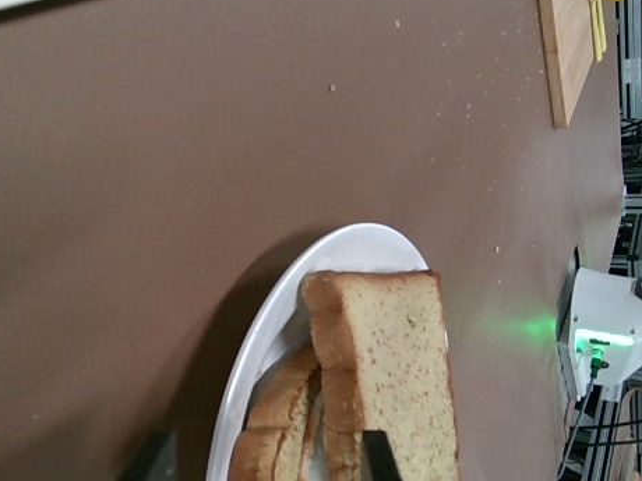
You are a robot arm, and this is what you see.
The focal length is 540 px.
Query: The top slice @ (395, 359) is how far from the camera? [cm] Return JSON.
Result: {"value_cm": 26.3}
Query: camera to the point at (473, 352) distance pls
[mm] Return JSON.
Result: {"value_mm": 514}
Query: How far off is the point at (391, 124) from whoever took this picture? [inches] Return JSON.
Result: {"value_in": 14.6}
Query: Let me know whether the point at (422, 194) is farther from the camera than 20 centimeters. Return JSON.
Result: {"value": true}
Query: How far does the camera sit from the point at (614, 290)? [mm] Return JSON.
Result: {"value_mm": 814}
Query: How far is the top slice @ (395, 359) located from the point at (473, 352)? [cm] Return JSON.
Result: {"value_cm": 27.8}
